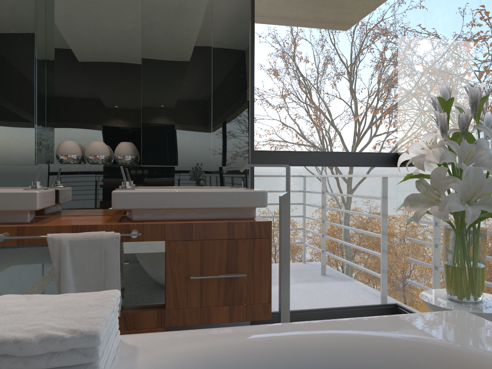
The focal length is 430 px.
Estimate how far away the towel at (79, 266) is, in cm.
180.6
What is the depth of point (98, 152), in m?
2.360
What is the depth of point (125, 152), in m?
2.394
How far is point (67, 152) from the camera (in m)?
2.327
